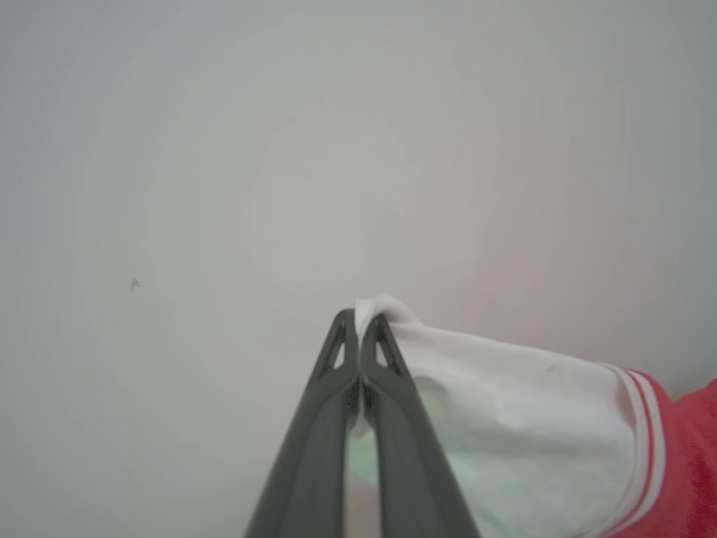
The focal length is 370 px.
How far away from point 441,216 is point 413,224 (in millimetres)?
23

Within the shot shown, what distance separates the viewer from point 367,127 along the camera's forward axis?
24.7 centimetres

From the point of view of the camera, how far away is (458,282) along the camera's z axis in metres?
0.280

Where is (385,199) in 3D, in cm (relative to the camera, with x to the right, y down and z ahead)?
(1.9, -4.8, 25.2)

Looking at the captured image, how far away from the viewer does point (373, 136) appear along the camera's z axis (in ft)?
0.803

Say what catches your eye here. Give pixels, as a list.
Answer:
- garment (531, 418)

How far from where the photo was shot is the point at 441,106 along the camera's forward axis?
0.246m

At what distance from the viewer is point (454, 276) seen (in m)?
0.278

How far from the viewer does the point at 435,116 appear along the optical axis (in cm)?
24.7

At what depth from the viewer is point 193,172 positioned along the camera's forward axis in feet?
0.884

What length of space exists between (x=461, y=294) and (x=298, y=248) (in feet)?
0.420

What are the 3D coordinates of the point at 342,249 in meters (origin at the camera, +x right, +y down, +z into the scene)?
(-0.011, -0.013, 0.260)

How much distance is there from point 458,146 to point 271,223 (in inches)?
5.53

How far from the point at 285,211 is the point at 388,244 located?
0.075 metres

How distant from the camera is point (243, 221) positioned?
0.261 meters
